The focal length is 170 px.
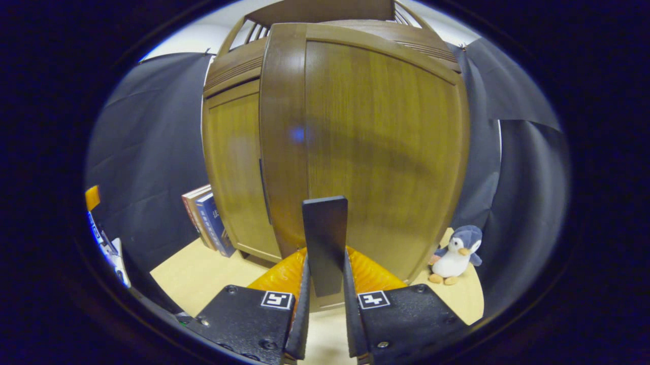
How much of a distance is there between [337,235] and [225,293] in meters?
0.089

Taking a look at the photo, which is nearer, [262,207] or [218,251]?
[262,207]

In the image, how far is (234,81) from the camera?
238mm

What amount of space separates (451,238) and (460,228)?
4.5 cm

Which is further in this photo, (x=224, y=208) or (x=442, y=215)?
(x=224, y=208)

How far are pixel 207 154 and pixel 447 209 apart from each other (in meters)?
0.538

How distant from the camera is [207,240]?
485mm

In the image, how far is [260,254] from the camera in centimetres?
41.9

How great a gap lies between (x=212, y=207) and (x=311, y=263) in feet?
1.554

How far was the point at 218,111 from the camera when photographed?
272 mm

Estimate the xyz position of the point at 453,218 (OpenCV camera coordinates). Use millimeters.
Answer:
(749, 212, 720)

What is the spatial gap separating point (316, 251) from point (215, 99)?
41.0cm

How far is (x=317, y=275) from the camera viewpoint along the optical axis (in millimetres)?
120

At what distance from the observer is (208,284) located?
1.111 ft

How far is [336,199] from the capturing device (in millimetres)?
106

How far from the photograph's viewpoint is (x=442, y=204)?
21.5 centimetres

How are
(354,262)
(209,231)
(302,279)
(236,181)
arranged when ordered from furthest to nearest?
(209,231)
(236,181)
(354,262)
(302,279)

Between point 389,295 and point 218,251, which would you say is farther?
point 218,251

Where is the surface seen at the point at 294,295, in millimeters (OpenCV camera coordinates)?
(-18, 70, 71)

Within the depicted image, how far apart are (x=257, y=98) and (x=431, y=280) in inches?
28.35

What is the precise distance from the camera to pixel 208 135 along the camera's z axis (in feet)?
0.992

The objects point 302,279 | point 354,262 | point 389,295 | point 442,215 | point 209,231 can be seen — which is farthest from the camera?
point 209,231

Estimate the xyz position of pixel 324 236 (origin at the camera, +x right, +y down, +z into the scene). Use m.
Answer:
(-0.001, 0.040, 0.110)
